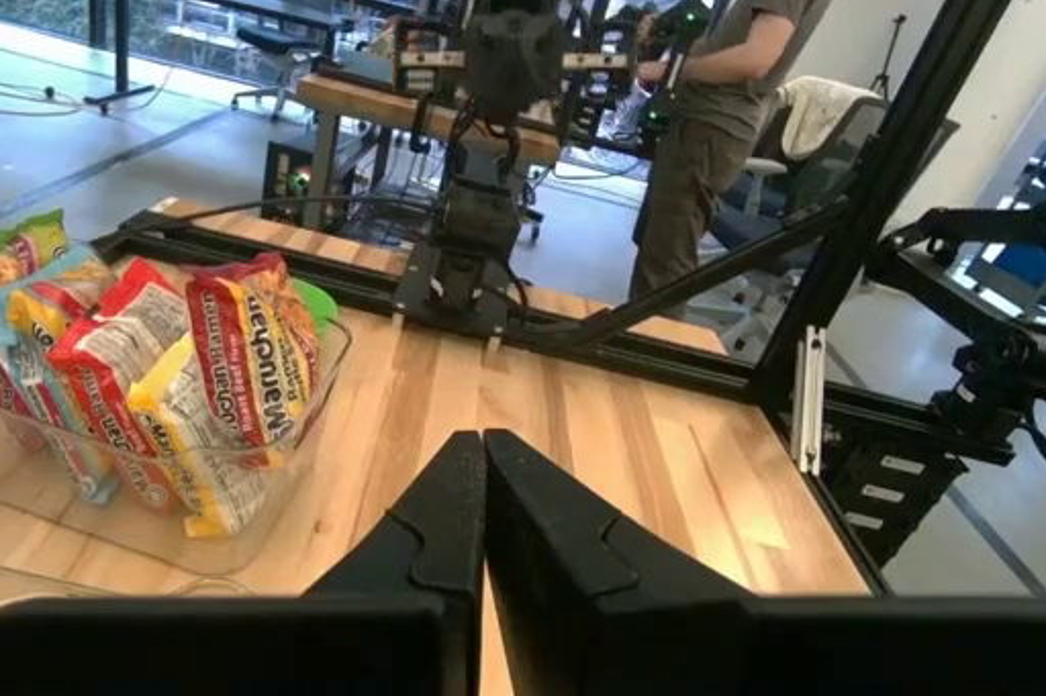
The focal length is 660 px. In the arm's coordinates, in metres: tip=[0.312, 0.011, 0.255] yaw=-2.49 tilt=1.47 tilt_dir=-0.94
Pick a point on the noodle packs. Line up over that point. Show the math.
Noodle packs: at (160, 378)
Going straight down, the gripper lands: below the image
Offset right in the image ≈ -0.140 m
Offset up in the image ≈ 0.242 m
Image right, in the arm's axes = (cos(yaw), sin(yaw)) = (cos(-2.49), sin(-2.49)) = (-0.795, -0.606)
Image up, in the arm's axes = (-sin(yaw), cos(yaw)) = (0.606, -0.795)
Move = offset right × image right + offset up × image up = -0.140 × (-0.795, -0.606) + 0.242 × (0.606, -0.795) = (0.258, -0.108) m
New position = tip + move = (0.312, 0.011) + (0.258, -0.108) = (0.570, -0.097) m
Length of the move = √(0.258² + (-0.108)²) = 0.280 m
Lined up before the move (within 0.02 m)? 0.280 ≥ 0.02, so no
